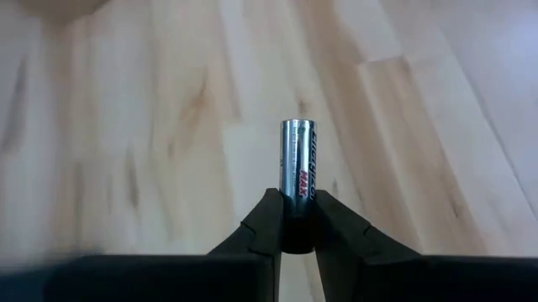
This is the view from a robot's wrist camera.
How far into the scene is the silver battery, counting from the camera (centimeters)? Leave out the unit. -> 9.4
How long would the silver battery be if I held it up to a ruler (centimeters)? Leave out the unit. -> 3.4
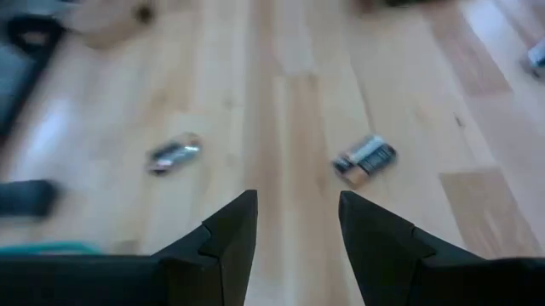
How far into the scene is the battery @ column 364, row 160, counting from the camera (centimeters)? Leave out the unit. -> 23.3
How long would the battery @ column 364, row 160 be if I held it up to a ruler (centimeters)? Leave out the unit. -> 4.9
